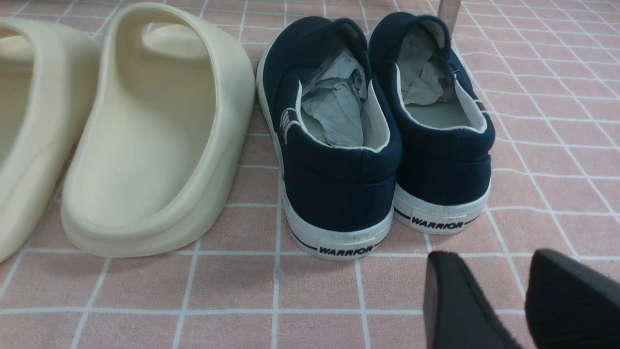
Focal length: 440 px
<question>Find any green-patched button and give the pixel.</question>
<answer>Not visible</answer>
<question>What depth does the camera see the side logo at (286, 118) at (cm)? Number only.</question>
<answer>26.7</answer>
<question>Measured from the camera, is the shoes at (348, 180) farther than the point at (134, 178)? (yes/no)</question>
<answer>No</answer>
